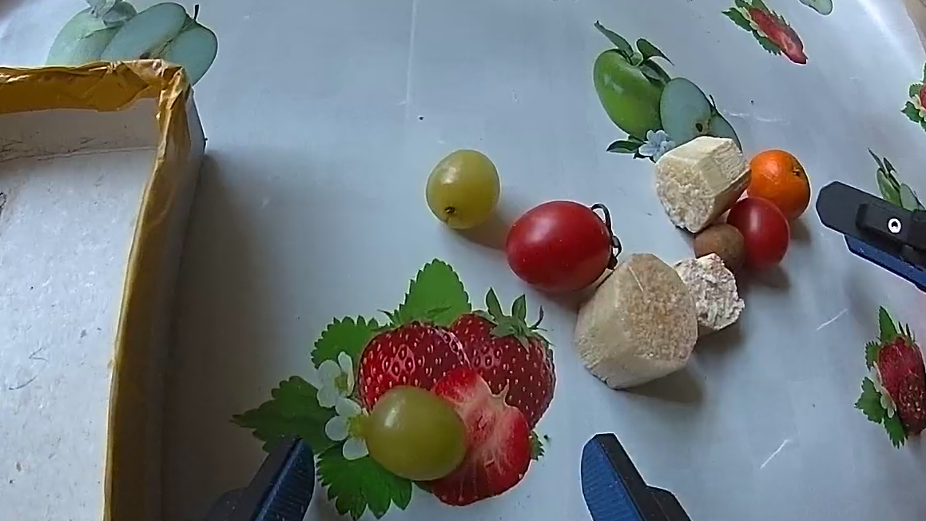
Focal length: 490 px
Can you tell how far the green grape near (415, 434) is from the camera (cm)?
12.0 centimetres
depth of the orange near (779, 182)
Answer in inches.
7.3 inches
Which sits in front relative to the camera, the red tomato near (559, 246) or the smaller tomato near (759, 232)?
the red tomato
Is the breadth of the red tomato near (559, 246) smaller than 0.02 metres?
no
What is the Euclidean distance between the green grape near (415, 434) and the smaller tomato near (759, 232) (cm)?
15.8 centimetres
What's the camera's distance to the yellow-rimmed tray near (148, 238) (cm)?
10.2 centimetres
